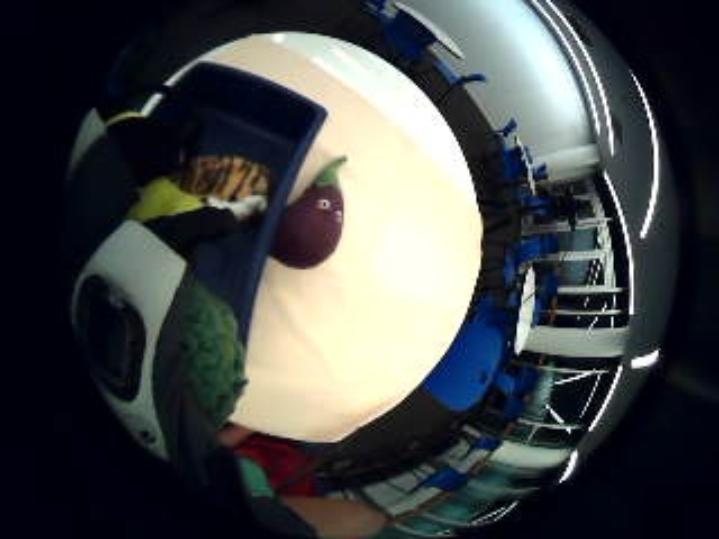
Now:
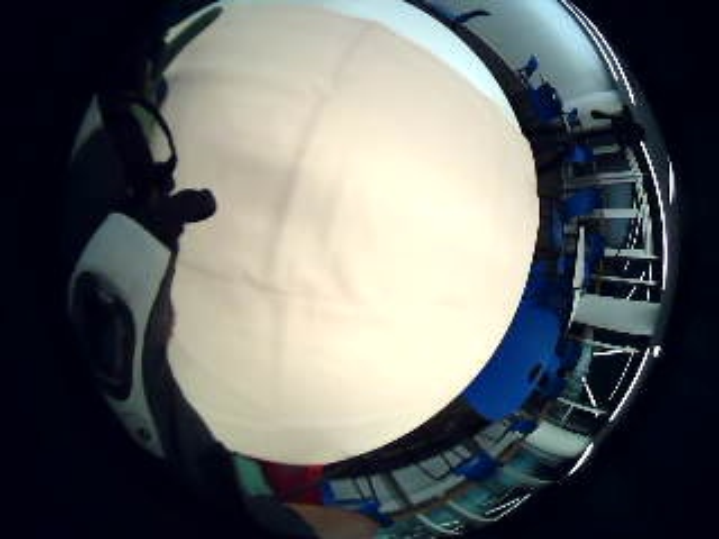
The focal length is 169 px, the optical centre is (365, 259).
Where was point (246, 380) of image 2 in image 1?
[319, 346]
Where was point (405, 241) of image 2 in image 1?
[401, 278]
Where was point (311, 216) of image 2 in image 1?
[369, 264]
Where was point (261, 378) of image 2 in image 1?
[329, 343]
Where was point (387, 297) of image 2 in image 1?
[392, 302]
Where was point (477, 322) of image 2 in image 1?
[431, 322]
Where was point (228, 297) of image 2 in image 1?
[327, 296]
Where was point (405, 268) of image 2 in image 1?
[399, 289]
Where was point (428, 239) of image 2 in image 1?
[409, 277]
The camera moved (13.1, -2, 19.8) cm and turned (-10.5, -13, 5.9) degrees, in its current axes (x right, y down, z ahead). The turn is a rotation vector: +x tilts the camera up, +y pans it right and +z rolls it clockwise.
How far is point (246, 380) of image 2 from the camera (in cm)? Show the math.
Same point in image 1: (319, 346)
Lens distortion: too large to triangulate
Depth by eye ≈ 13.4 cm
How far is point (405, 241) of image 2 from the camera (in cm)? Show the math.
Same point in image 1: (401, 278)
Lens distortion: small
Without the rotation = (401, 278) rotated by (10.5, 13, -5.9) degrees = (444, 241)
Shift in x = 444 - 405 = 39 px
Pixels from centre = 444 - 365 = 79 px
Depth = (focal length × move right - pixels from centre × move ahead) / shift = (169 × 13.1 - 79 × 19.8) / 39 = (2213.9 - 1564.2) / 39 = 649.7 / 39 = 16.7 cm
